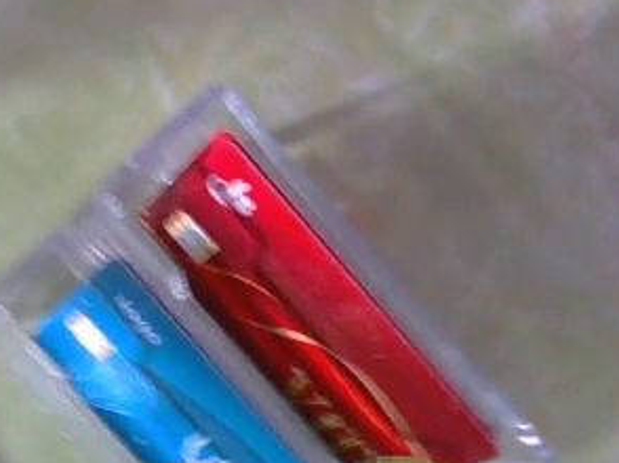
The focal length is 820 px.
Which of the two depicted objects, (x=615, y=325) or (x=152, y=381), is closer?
(x=152, y=381)

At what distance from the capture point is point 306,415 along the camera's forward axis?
0.599ft

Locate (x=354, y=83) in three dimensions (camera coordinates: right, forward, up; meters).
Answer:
(0.013, 0.228, 0.042)

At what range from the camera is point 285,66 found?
0.225 meters

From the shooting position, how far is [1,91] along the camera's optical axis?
21.6 centimetres

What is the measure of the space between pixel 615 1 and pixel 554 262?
0.078m

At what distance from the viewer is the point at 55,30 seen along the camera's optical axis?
21.8cm

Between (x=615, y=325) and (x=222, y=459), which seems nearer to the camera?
(x=222, y=459)

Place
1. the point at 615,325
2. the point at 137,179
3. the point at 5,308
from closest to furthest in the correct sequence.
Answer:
the point at 137,179 → the point at 5,308 → the point at 615,325

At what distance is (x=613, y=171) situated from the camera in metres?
0.237

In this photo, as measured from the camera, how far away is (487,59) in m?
0.232

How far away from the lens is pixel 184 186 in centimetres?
17.0

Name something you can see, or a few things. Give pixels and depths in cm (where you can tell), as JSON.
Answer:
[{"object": "blue card", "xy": [182, 421], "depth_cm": 18.7}, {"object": "red card", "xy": [318, 306], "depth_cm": 17.1}, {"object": "clear plastic tray", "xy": [108, 226]}]

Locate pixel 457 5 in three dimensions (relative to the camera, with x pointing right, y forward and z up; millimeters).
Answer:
(42, 232, 65)

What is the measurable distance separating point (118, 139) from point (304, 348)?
82 mm

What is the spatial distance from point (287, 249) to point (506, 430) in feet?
0.188

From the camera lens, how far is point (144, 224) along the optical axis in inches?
6.70

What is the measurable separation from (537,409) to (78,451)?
125mm
